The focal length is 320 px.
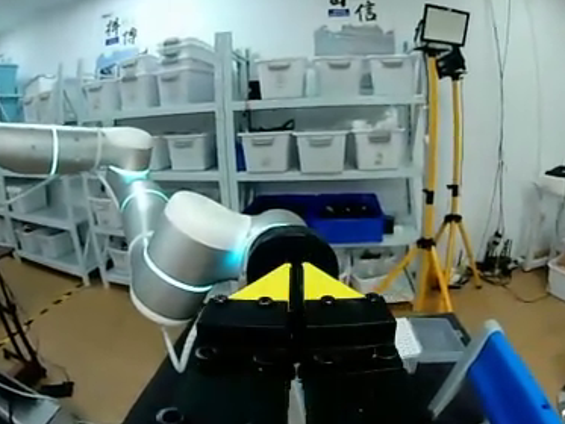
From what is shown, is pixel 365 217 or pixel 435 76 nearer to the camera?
pixel 435 76

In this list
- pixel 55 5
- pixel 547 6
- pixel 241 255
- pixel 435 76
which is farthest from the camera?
pixel 55 5

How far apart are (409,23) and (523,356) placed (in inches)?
92.94

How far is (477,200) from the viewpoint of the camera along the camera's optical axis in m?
2.205

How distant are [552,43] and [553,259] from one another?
72.64 inches

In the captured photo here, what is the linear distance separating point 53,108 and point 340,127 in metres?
2.227

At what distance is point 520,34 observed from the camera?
69.96 inches

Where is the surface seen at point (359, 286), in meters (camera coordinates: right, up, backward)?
(0.456, -0.465, -1.864)

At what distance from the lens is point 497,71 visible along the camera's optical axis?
189.9cm

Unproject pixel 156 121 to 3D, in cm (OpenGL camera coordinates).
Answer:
(-99.9, 67.3, -230.6)

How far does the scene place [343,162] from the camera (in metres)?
1.697

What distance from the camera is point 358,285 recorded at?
1885mm

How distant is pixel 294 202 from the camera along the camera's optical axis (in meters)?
2.319

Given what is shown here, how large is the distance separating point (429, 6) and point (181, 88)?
4.880 ft

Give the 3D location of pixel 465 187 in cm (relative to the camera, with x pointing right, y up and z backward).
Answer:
(141.7, 14.3, -219.1)

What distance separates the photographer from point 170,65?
175.4cm

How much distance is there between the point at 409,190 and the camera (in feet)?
7.127

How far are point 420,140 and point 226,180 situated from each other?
1.318m

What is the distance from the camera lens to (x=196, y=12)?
2.109 metres

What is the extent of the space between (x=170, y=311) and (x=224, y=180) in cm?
157.0

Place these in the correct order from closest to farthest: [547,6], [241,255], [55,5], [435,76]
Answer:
1. [241,255]
2. [435,76]
3. [547,6]
4. [55,5]

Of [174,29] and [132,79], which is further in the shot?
[174,29]

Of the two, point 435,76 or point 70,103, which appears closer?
point 435,76
